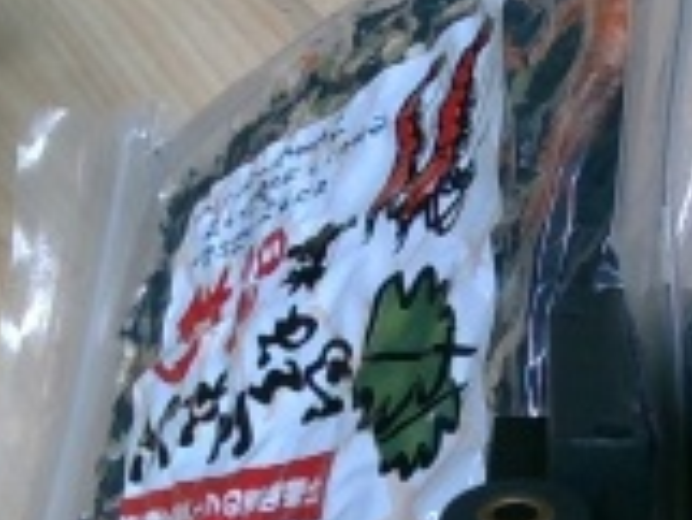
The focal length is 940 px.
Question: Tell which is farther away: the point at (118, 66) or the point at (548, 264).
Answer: the point at (118, 66)

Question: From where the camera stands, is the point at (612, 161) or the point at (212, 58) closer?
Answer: the point at (612, 161)

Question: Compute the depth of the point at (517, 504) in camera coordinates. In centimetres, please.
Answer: 7.0cm

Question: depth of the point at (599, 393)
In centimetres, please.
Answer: 8.2cm

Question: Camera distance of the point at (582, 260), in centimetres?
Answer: 11.1cm

